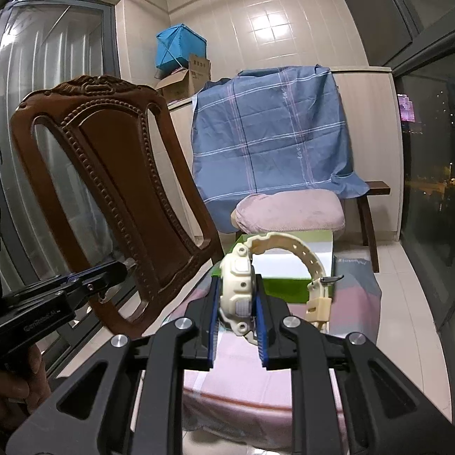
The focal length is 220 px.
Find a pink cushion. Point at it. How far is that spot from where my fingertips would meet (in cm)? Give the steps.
Where the fingertips would meet: at (240, 287), depth: about 12.9 cm
Pink cushion: at (304, 209), depth: about 71.2 cm
Forward = object depth - fingertip depth = 71.2 - 12.9 = 58.3 cm
Right of the fingertips: about 22.4 cm
Down from the fingertips: about -9.9 cm
Straight-line distance = sqrt(forward^2 + right^2 + down^2) = sqrt(58.3^2 + 22.4^2 + (-9.9)^2) = 63.2 cm
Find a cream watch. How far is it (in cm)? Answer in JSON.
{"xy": [238, 274], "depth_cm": 10.0}
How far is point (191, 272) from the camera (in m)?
0.519
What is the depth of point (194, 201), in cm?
59.0
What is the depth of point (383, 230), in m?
1.193
